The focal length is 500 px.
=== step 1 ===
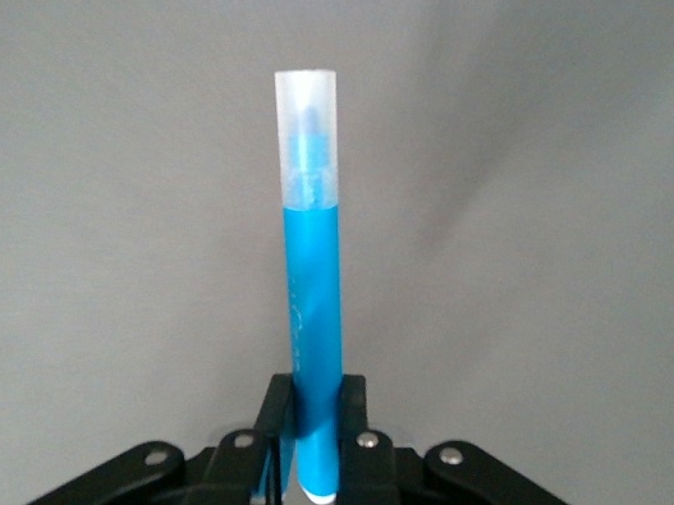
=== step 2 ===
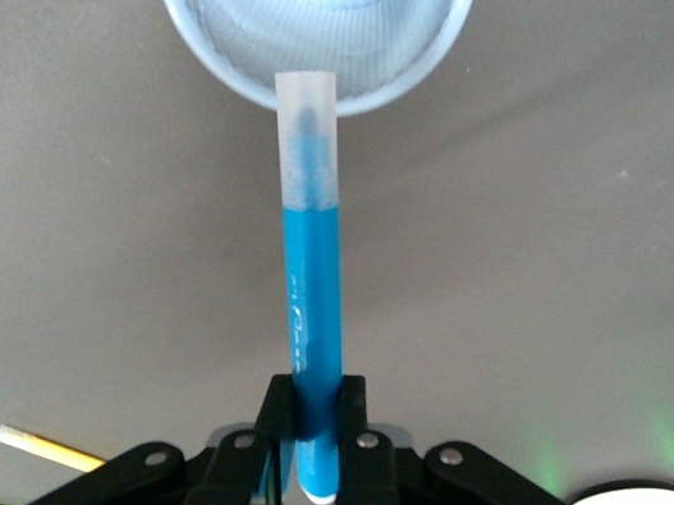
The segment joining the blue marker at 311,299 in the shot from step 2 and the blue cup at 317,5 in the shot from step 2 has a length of 151 mm.
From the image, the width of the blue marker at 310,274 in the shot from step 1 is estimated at 15 mm.
